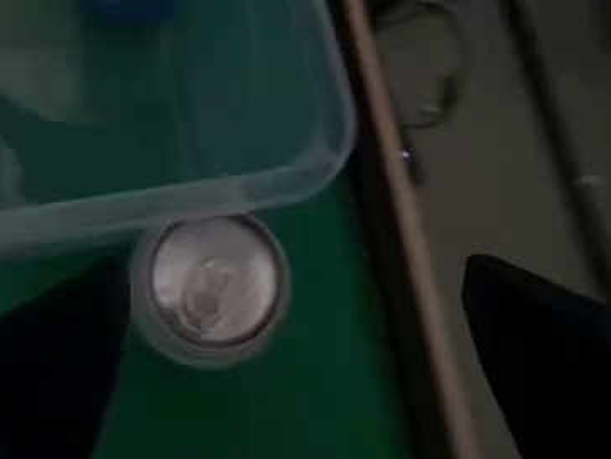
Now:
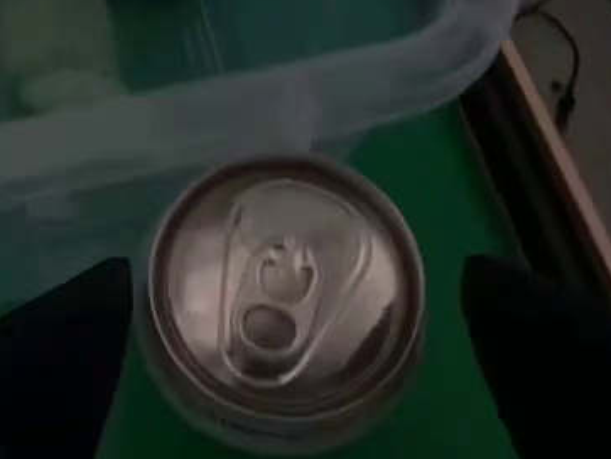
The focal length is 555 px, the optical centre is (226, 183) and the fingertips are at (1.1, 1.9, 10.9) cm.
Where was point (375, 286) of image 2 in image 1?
[262, 284]
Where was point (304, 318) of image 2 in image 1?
[224, 299]
